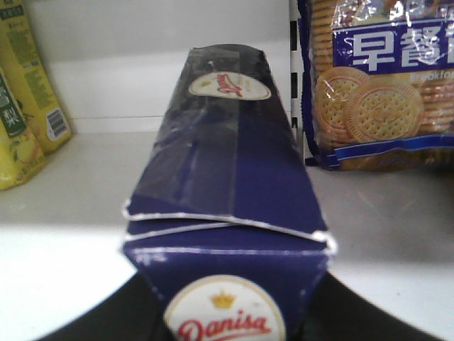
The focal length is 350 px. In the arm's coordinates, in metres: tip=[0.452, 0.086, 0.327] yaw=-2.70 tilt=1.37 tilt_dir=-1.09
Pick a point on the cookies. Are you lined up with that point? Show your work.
Cookies: pixel (227, 177)
Spot straight below the gripper: (227, 247)
Gap right in the picture ~ 0.005 m
Gap up in the picture ~ -0.024 m (measured parallel to the ground, though from here the point appears above the landing spot)
Picture right, in the arm's axes = (cos(yaw), sin(yaw)) = (cos(-2.70), sin(-2.70)) = (-0.904, -0.427)
Picture up, in the arm's axes = (-sin(yaw), cos(yaw)) = (0.427, -0.904)
Move = gap right * picture right + gap up * picture up = 0.005 * (-0.904, -0.427) + (-0.024) * (0.427, -0.904) = (-0.015, 0.020) m
Goal = tip + move = (0.452, 0.086) + (-0.015, 0.020) = (0.437, 0.106) m
Distance to move = sqrt((-0.015)**2 + 0.020**2) = 0.025 m
Lined up (within 0.02 m)? 0.025 >= 0.02, so no
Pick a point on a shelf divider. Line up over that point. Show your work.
Shelf divider: pixel (294, 85)
Spot straight below the gripper: (227, 247)
Gap right in the picture ~ 0.064 m
Gap up in the picture ~ 0.263 m
Picture right, in the arm's axes = (cos(yaw), sin(yaw)) = (cos(-2.70), sin(-2.70)) = (-0.904, -0.427)
Picture up, in the arm's axes = (-sin(yaw), cos(yaw)) = (0.427, -0.904)
Move = gap right * picture right + gap up * picture up = 0.064 * (-0.904, -0.427) + 0.263 * (0.427, -0.904) = (0.054, -0.265) m
Goal = tip + move = (0.452, 0.086) + (0.054, -0.265) = (0.506, -0.179) m
Distance to move = sqrt(0.054**2 + (-0.265)**2) = 0.270 m
Lined up before the move (within 0.02 m)? 0.270 >= 0.02, so no
